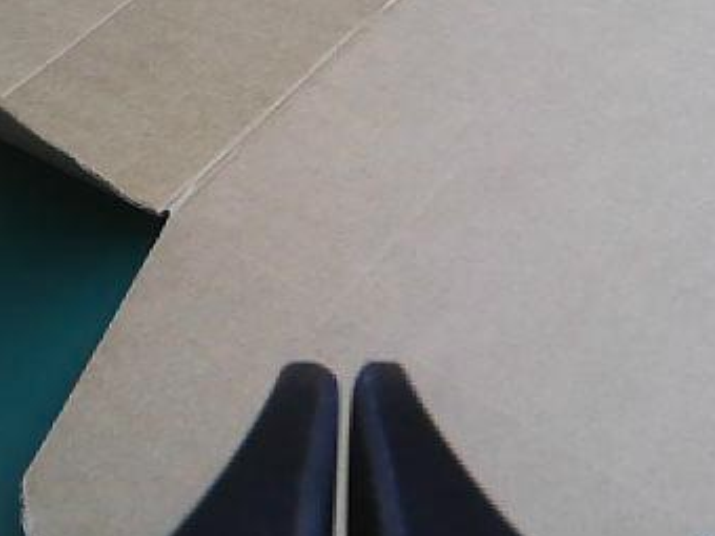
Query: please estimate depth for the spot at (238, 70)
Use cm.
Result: Roughly 37.5 cm.
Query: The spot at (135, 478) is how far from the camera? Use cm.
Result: The camera is 28.4 cm from the spot at (135, 478).
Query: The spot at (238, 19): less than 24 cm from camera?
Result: Nope.
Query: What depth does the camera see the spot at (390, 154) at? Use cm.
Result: 34.8 cm.
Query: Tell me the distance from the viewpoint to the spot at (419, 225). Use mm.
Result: Its depth is about 330 mm.
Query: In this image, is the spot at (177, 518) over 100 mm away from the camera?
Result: Yep.
